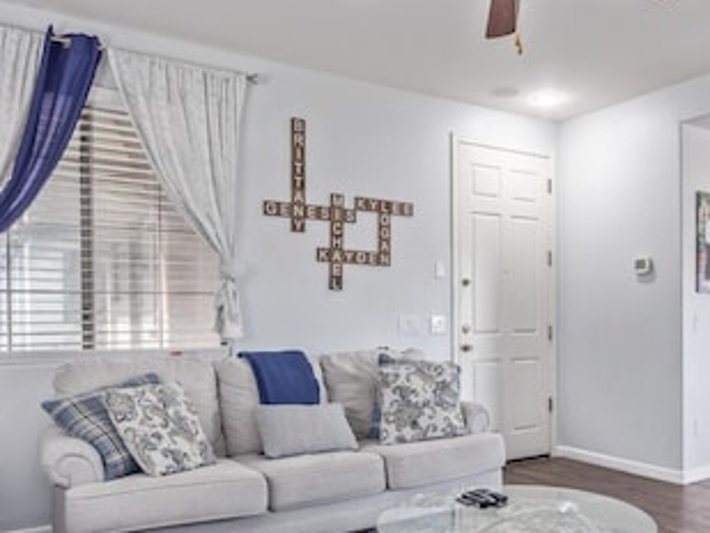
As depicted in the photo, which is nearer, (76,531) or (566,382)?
(76,531)

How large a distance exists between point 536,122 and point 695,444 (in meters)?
2.65

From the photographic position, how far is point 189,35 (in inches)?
162

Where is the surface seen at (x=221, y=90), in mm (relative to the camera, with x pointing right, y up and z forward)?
(-737, 998, 4245)

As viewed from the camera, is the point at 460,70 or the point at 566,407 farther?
the point at 566,407

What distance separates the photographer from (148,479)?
3013 mm

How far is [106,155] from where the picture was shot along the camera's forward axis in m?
4.02

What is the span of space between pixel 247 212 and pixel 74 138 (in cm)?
96

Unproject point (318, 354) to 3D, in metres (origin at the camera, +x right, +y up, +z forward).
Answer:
(-0.21, -0.55, 4.41)

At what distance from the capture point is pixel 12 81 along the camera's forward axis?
375 centimetres

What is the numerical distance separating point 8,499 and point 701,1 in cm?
417

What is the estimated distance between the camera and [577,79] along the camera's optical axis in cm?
448

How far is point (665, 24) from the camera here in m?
3.59

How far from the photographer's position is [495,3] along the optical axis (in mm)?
2699

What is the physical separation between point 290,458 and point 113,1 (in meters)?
2.39

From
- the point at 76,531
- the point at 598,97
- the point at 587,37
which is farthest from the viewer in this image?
the point at 598,97

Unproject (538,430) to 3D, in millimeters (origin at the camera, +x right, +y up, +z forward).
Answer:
(1435, -1276, 5300)

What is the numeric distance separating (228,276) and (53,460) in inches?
57.7

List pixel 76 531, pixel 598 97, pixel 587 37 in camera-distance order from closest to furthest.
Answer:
pixel 76 531 < pixel 587 37 < pixel 598 97

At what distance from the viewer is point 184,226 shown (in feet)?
13.7

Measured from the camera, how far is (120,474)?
3.07 m

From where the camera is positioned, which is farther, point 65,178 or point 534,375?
point 534,375

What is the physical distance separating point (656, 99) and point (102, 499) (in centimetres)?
408
